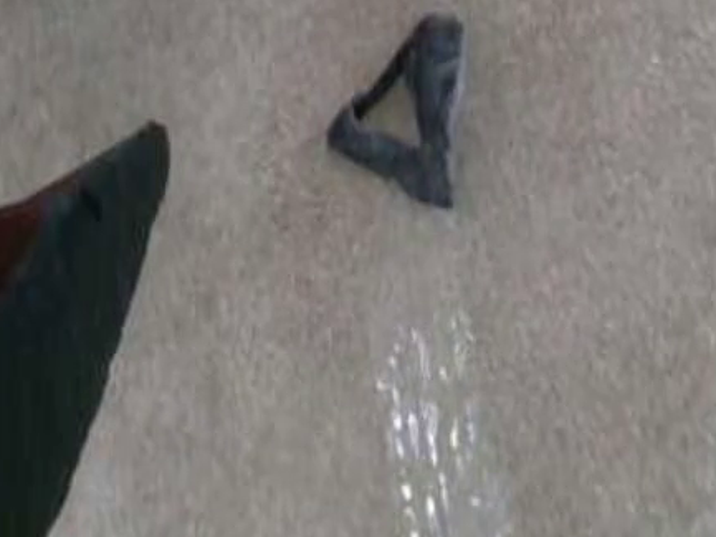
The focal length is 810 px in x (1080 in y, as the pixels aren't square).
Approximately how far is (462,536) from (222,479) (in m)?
0.10

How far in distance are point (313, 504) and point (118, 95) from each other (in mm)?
167

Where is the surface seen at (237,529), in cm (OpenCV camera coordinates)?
(-4.8, 8.0, 34.7)

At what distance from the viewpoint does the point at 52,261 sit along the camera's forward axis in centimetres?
9.5

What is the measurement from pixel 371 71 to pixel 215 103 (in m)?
0.07

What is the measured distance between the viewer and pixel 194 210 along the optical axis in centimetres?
36.3

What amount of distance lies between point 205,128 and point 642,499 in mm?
216

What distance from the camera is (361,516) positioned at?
33.1 centimetres

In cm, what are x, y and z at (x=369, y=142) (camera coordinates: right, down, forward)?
(0.6, -4.0, 33.5)

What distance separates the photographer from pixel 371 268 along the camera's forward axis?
13.21 inches

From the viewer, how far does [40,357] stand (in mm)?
93

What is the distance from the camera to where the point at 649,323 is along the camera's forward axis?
29.7cm

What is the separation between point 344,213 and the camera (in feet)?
1.12

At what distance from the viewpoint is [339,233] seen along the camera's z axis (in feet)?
1.12

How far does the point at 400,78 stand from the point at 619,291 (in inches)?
4.35

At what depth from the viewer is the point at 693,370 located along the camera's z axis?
0.29 meters

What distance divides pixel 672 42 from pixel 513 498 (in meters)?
0.15

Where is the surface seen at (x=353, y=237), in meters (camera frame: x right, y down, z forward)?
(-0.001, -0.010, 0.339)
